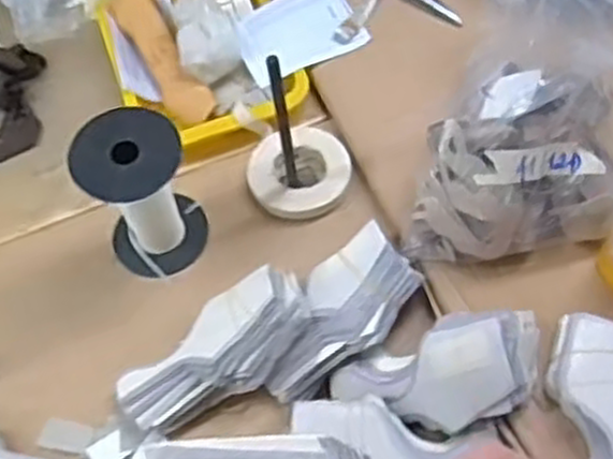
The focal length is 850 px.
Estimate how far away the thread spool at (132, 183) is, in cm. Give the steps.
Edge pixels: (103, 113), (183, 271)
Actual size ≈ 17.2 cm
Apparent size = √((183 - 103)² + (271 - 113)²) = 177 px
Distance = focal length × actual size / apparent size = 850 × 17.2 / 177 = 82.6 cm
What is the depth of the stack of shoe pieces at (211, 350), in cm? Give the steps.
Edge pixels: (137, 427), (301, 286)
Actual size ≈ 19.8 cm
Apparent size = √((301 - 137)² + (427 - 286)²) = 216 px
Distance = focal length × actual size / apparent size = 850 × 19.8 / 216 = 77.9 cm
